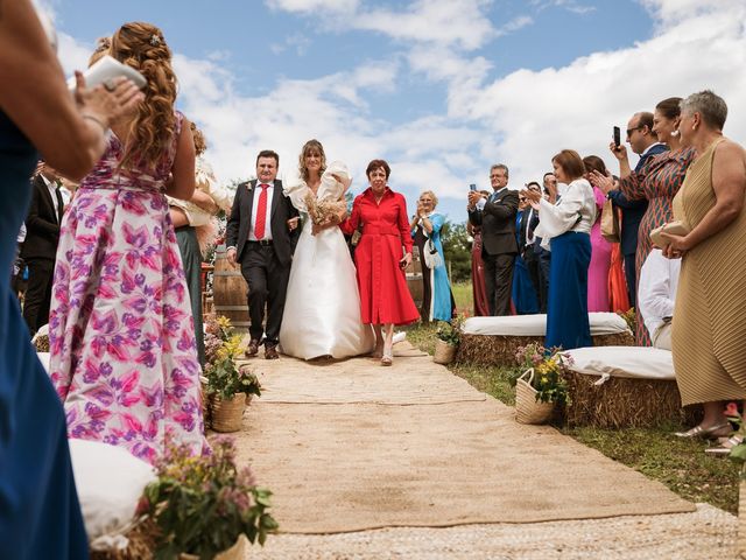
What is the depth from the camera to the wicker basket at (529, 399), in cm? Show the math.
Opposite edges: (532, 368), (532, 425)
Real size across the view ≈ 32.5 cm
Apparent size = 425 − 368 = 57 px
Focal length ≈ 670 px
Depth = focal length × real size / apparent size = 670 × 32.5 / 57 = 382.0 cm
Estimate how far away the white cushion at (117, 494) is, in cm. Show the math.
Opposite edges: (103, 443), (103, 550)
Real size across the view ≈ 22.3 cm
Apparent size = 550 − 443 = 107 px
Depth = focal length × real size / apparent size = 670 × 22.3 / 107 = 139.6 cm
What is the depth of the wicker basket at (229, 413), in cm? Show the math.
Opposite edges: (234, 394), (234, 432)
Real size across the view ≈ 21.0 cm
Apparent size = 432 − 394 = 38 px
Depth = focal length × real size / apparent size = 670 × 21.0 / 38 = 370.3 cm
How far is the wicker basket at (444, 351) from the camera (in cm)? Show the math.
Opposite edges: (446, 341), (441, 364)
Real size across the view ≈ 21.8 cm
Apparent size = √((446 − 441)² + (364 − 341)²) = 24 px
Depth = focal length × real size / apparent size = 670 × 21.8 / 24 = 608.6 cm
